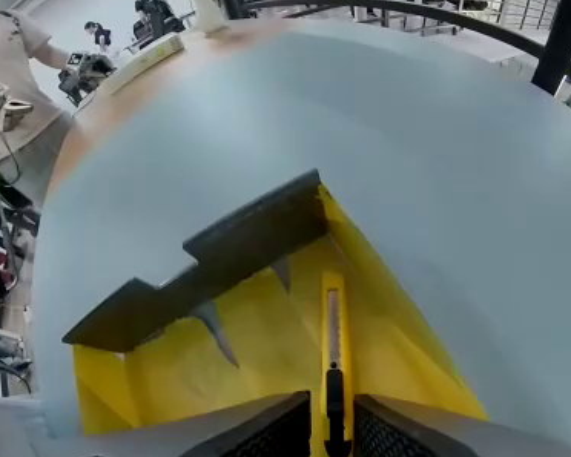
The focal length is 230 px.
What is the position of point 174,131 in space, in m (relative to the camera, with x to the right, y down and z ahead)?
(-0.163, -0.145, 0.332)

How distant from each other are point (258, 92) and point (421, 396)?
0.389 meters

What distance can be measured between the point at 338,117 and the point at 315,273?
0.574ft

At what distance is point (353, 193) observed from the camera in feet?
0.576

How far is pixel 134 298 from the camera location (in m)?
0.149

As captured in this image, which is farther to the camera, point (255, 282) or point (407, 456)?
point (255, 282)

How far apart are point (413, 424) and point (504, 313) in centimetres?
10.5

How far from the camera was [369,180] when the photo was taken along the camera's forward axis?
18.0 centimetres

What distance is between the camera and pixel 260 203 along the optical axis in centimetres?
12.8

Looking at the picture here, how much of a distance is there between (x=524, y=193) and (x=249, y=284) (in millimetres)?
240

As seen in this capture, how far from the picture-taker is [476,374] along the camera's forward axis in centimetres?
8.8

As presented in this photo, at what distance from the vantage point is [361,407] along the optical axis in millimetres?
77

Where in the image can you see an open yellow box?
[224, 347]

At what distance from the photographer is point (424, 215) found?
0.492 ft

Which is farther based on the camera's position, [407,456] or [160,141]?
[160,141]

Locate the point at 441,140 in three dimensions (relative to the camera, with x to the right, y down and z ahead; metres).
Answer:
(0.142, -0.091, 0.188)

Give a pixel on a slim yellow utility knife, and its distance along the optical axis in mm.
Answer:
[330,338], 111 mm

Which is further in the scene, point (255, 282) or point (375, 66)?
point (375, 66)

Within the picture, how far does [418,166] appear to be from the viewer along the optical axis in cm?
17.6
